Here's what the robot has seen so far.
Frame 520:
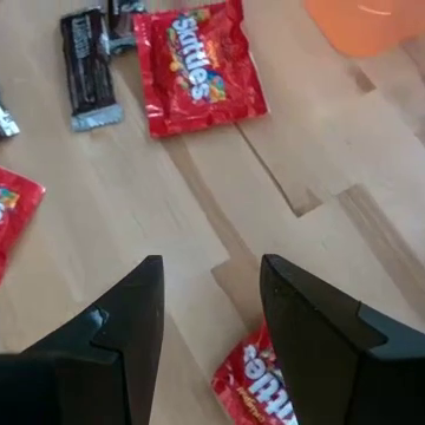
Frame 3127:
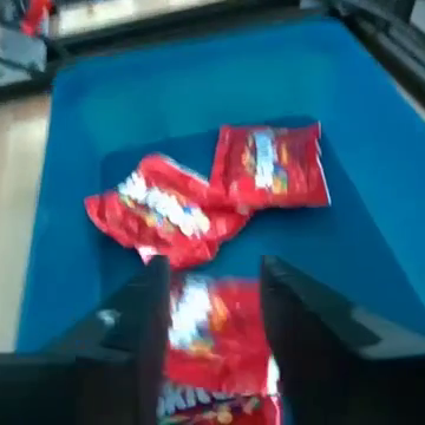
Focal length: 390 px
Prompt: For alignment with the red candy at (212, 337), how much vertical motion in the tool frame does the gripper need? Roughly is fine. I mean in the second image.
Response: Moving 6cm down aligns it.

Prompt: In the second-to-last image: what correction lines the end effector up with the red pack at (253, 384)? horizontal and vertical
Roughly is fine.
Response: The offset is 2cm right and 9cm down.

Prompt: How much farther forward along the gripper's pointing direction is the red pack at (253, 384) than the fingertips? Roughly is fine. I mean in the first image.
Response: 5cm or so.

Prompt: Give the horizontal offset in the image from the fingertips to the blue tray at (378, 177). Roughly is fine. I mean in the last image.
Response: That's 10cm right.

